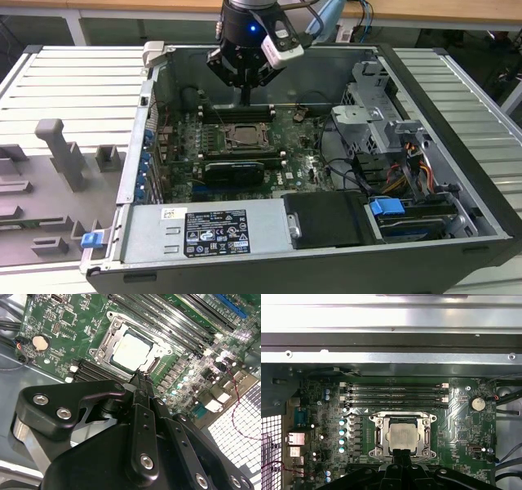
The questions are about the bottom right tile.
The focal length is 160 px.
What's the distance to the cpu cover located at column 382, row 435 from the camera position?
24.0 cm
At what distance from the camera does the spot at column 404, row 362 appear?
9.9 cm
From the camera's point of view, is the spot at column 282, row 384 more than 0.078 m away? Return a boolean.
true
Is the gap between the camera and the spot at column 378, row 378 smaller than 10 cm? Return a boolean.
false
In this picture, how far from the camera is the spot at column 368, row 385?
24.7 cm
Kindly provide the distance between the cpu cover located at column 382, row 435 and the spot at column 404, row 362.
16.3 cm
